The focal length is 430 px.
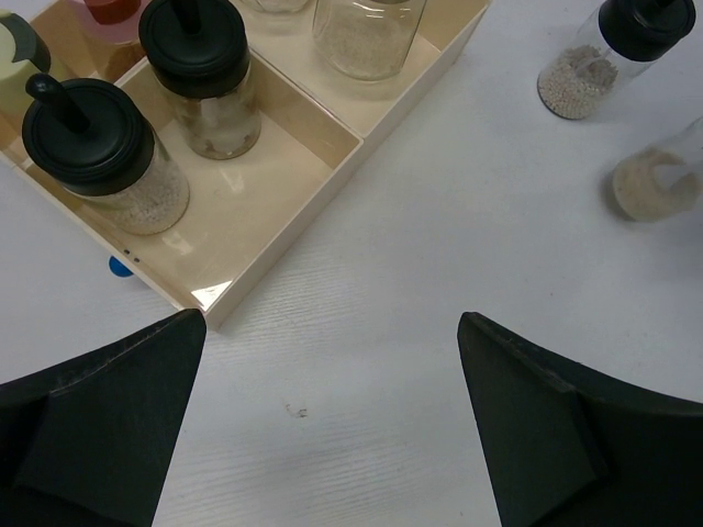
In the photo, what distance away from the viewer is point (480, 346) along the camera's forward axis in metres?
0.124

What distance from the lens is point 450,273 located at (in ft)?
1.181

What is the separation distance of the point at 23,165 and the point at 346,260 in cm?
22.5

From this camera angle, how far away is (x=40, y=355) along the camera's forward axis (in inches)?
12.05

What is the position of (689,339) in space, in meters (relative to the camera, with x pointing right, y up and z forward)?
(0.304, -0.061, 0.377)

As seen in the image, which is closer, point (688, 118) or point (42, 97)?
point (42, 97)

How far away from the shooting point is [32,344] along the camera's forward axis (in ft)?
1.007

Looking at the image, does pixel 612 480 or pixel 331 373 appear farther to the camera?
pixel 331 373

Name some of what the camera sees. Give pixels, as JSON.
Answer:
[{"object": "yellow-green cap", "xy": [17, 51]}]

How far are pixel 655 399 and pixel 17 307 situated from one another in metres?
0.378

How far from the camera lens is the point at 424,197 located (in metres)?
0.371

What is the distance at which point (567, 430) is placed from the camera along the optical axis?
7.5cm

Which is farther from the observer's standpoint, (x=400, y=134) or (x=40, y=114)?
(x=400, y=134)

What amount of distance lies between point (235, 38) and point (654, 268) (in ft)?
1.296

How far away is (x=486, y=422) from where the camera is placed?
0.121 metres

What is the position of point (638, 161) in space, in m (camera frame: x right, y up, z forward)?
(0.243, 0.091, 0.352)

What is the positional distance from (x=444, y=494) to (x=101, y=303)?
11.65 inches

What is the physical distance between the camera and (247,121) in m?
0.317
